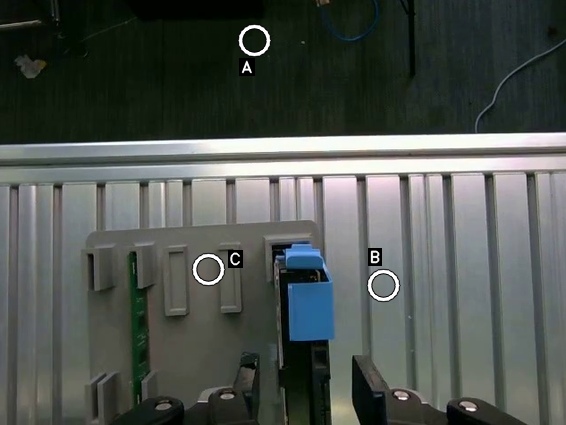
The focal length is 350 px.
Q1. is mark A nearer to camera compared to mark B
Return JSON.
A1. {"estimate": false}

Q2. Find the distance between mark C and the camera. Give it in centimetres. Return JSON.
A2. {"estimate_cm": 30.8}

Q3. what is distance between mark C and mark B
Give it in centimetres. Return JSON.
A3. {"estimate_cm": 15.7}

